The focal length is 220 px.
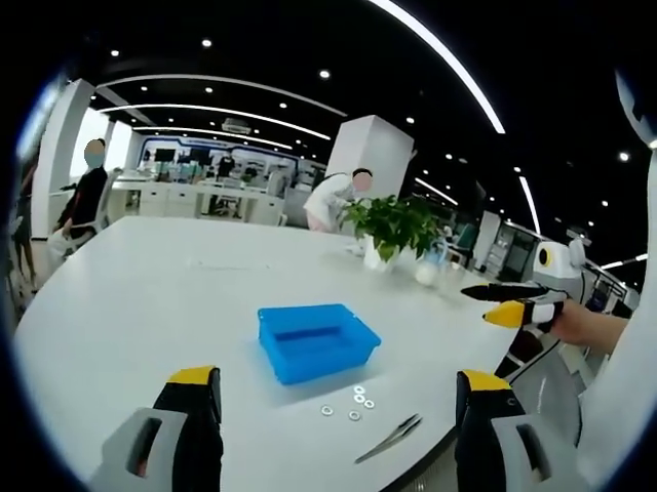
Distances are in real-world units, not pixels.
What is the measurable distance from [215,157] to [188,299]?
206.08 inches

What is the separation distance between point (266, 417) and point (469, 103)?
119.61 inches

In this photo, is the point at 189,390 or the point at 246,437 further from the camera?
the point at 246,437

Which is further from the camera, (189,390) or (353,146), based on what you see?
(353,146)

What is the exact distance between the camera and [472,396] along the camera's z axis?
69 millimetres

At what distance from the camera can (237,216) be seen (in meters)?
3.909

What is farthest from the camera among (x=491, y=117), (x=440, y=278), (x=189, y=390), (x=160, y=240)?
(x=491, y=117)

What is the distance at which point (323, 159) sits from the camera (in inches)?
187.62

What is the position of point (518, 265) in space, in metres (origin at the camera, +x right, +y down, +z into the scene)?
(4.167, -0.030, 3.833)

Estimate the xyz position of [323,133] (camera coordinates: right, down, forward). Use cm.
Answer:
(-37.8, -292.3, 408.6)

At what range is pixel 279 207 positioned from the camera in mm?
2681

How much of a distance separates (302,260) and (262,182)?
4.553m

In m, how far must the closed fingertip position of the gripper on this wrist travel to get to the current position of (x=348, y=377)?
0.220

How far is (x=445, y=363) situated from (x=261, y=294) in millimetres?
429

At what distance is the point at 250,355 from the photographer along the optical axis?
0.950 ft

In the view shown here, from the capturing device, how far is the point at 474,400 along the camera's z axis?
66 millimetres

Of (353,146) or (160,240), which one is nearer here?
(160,240)

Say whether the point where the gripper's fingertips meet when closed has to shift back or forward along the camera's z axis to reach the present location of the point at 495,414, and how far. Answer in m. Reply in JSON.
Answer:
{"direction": "back", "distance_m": 0.063}

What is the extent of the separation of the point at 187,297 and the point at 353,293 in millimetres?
428

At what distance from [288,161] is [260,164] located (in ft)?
2.302

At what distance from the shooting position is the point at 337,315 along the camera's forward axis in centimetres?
41.1

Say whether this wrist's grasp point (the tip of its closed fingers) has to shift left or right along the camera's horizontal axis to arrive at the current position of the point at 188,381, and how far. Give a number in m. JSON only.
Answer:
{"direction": "left", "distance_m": 0.075}

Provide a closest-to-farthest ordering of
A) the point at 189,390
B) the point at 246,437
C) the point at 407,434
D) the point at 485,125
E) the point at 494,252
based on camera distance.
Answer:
the point at 189,390
the point at 246,437
the point at 407,434
the point at 485,125
the point at 494,252

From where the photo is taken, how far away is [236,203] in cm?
384.1

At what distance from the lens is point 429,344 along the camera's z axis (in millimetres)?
445

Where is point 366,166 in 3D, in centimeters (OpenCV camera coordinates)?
(38.3, -149.2, 295.1)

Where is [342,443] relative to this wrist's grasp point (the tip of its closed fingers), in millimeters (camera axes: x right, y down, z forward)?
(-2, 147, 76)
